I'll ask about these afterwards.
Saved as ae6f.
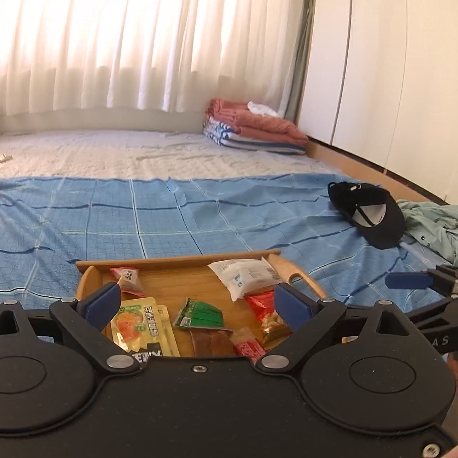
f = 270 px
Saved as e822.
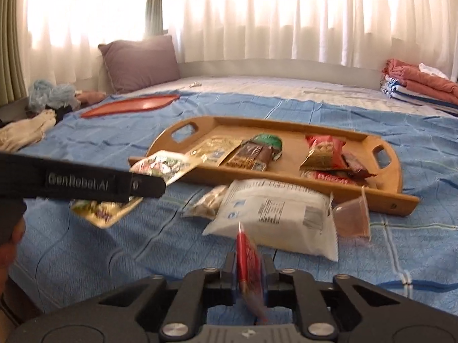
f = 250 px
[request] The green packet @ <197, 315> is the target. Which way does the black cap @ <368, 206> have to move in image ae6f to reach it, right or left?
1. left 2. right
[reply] 1. left
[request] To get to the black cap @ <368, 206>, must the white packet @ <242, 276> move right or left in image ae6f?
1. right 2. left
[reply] 1. right
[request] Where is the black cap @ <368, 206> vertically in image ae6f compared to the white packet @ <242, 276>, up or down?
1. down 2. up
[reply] 2. up
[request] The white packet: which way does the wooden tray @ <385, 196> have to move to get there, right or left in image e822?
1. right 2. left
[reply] 2. left
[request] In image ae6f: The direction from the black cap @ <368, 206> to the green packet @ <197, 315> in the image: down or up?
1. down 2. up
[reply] 1. down
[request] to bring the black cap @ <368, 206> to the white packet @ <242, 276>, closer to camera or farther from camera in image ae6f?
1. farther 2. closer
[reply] 2. closer
